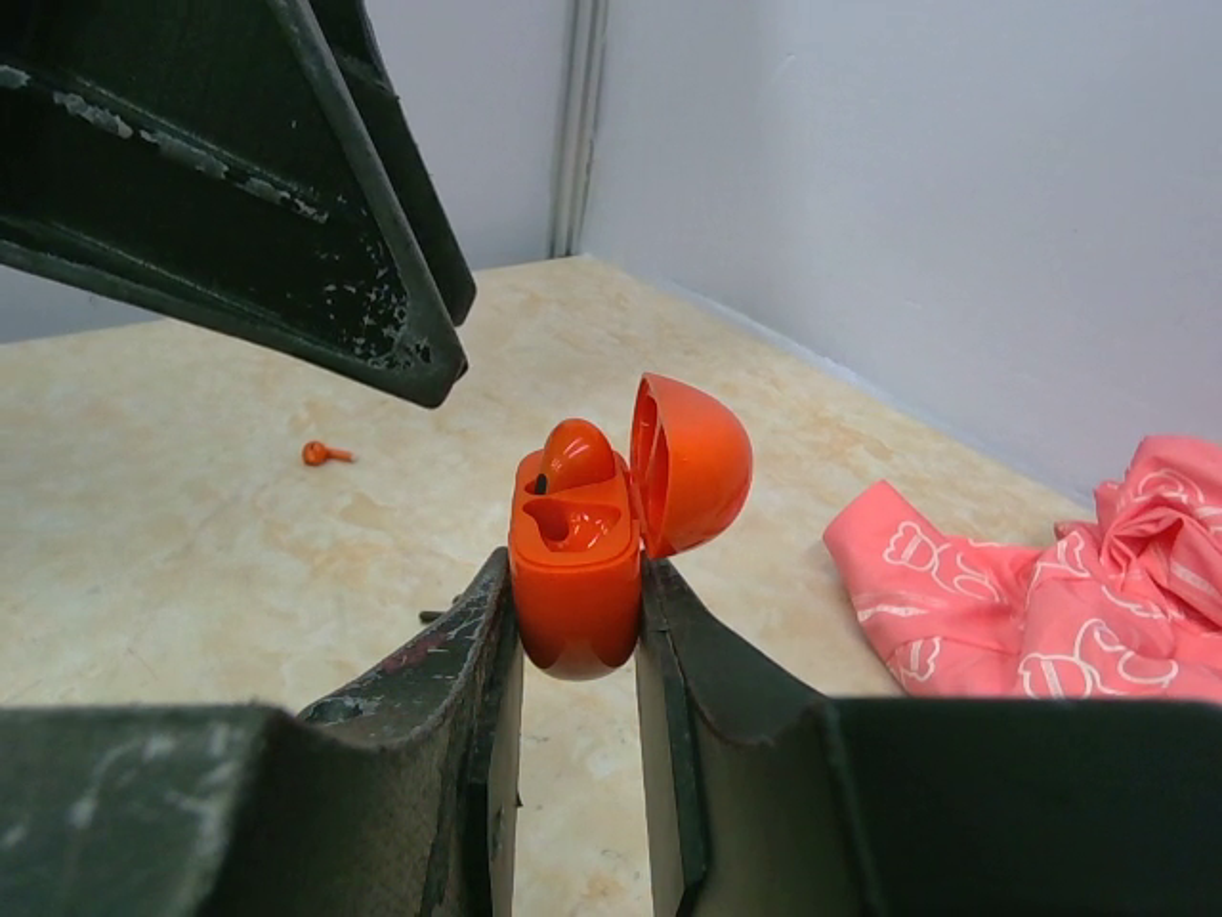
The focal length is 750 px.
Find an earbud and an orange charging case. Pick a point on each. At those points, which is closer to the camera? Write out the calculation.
Earbud: pixel (579, 457), depth ≈ 13.4 cm
Orange charging case: pixel (673, 497), depth ≈ 10.7 cm
Depths: 10.7 < 13.4
Answer: orange charging case
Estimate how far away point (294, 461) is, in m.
0.49
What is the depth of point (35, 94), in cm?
10.1
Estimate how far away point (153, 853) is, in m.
0.03
